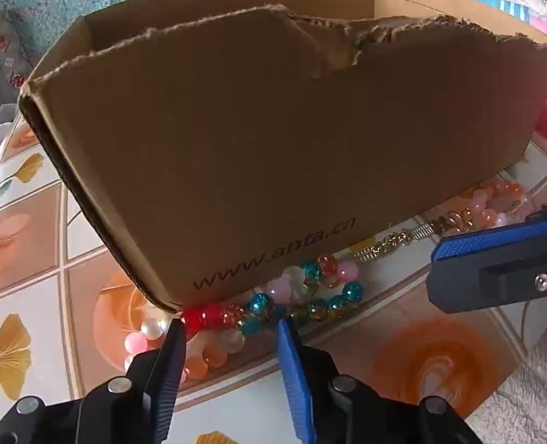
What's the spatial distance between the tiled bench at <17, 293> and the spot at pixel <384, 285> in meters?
0.214 meters

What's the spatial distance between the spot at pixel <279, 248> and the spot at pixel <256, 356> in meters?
0.047 meters

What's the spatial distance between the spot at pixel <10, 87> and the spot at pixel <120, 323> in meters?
2.081 meters

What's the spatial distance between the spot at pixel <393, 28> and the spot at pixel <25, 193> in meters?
0.282 meters

